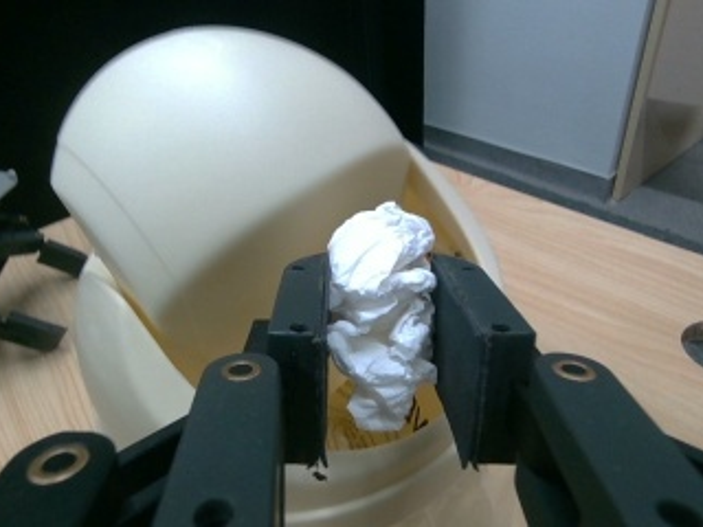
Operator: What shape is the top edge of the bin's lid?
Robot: Rounded, like an arch
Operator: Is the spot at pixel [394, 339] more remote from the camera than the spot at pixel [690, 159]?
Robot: no
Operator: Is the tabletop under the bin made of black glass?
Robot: No, the tabletop has a light wood-grain look.
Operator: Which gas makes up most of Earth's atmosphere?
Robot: Nitrogen
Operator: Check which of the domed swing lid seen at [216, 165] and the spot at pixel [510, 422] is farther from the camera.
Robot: the domed swing lid seen at [216, 165]
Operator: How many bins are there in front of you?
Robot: One
